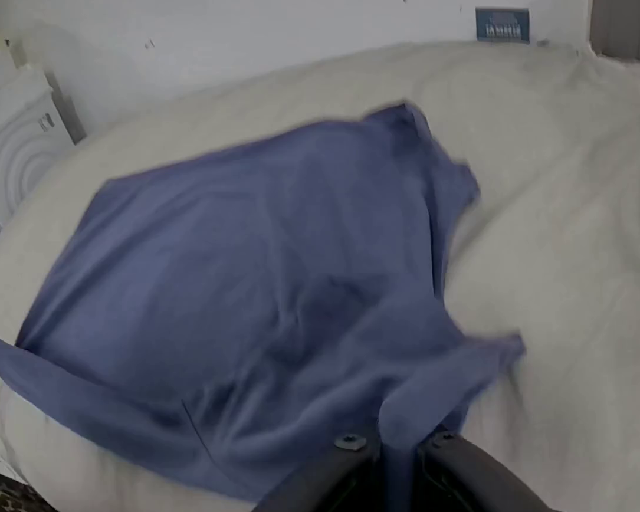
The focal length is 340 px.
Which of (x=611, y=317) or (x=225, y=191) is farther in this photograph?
(x=225, y=191)

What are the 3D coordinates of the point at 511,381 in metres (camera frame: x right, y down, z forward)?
(0.117, 0.079, 0.175)

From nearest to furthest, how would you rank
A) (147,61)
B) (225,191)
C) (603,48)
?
(225,191) → (603,48) → (147,61)

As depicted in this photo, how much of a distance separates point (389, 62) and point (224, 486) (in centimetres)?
85.7

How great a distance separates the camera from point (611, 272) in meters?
0.193

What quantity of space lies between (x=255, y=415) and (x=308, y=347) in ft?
0.187

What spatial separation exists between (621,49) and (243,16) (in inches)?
45.47

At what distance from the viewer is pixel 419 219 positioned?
27.4 cm

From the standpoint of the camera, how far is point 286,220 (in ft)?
1.090

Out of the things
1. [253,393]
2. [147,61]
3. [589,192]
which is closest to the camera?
[253,393]

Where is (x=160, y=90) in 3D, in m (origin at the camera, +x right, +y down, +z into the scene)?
(-0.703, -0.683, 1.235)

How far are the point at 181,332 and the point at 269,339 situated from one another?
0.095 m

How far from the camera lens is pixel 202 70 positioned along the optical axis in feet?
3.761

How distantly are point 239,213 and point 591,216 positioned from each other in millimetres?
363

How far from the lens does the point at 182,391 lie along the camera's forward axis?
9.23 inches

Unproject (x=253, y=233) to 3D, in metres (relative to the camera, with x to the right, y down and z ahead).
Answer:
(-0.068, -0.023, 0.339)

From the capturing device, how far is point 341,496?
0.209 ft

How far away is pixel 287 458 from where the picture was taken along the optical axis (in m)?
0.166

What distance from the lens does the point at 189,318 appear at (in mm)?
288

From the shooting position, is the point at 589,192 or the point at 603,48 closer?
the point at 589,192

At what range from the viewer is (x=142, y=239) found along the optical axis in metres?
0.417

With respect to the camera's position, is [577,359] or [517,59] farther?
[517,59]

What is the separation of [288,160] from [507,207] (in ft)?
0.844
